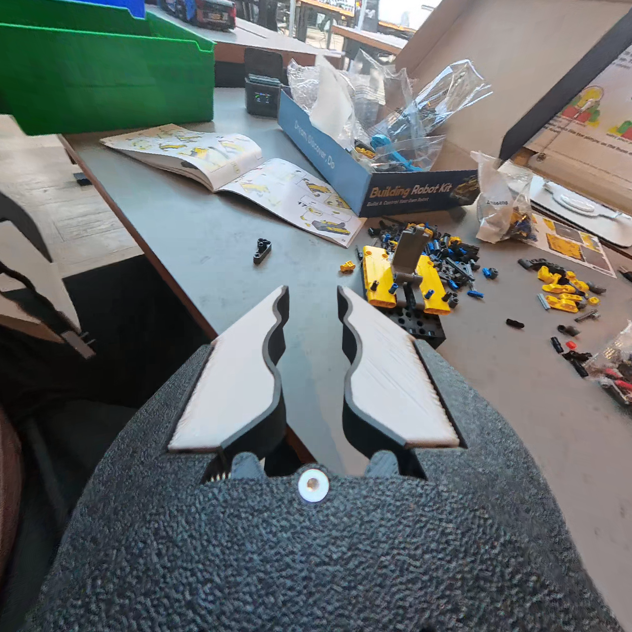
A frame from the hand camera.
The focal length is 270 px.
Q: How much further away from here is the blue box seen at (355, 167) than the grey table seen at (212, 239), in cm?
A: 6 cm
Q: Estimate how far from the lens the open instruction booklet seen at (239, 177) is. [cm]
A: 35 cm
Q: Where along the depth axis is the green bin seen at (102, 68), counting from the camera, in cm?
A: 34 cm
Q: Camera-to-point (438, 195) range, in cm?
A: 38 cm
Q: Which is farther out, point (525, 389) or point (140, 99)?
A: point (140, 99)
